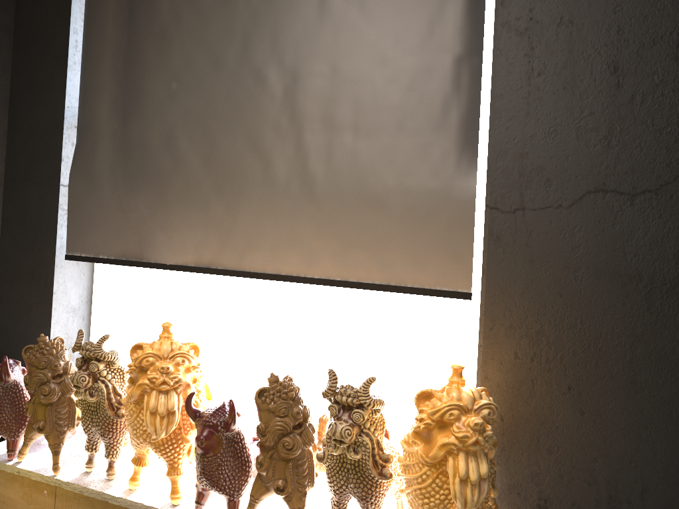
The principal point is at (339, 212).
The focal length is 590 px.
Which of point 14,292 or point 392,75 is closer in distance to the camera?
point 392,75

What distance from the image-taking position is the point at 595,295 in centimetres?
196

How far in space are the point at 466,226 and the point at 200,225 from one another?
50.0 inches

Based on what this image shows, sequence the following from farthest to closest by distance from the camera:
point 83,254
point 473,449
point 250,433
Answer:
point 83,254 → point 250,433 → point 473,449

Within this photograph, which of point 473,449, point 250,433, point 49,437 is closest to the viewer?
point 473,449

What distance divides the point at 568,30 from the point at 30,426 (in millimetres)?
2545

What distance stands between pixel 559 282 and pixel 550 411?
445 mm

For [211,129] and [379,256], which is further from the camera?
[211,129]

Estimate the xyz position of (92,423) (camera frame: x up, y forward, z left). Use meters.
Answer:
(-0.82, 2.28, 0.96)

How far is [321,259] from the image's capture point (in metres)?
2.59

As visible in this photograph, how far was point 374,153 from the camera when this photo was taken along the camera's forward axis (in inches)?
99.1

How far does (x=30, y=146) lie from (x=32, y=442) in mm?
1661

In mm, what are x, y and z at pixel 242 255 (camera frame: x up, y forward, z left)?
(-204, 2748, 455)

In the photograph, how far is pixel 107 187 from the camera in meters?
3.06

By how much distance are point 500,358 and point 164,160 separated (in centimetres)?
184

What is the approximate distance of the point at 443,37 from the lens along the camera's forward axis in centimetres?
242

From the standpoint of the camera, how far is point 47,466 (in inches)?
93.6

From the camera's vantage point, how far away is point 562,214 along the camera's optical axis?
2.01 meters

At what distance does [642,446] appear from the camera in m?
1.89

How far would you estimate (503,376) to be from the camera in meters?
2.07

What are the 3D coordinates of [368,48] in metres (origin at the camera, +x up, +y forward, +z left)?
(0.71, 2.55, -0.13)

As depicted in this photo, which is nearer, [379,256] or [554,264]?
[554,264]

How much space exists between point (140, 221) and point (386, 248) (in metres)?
1.32
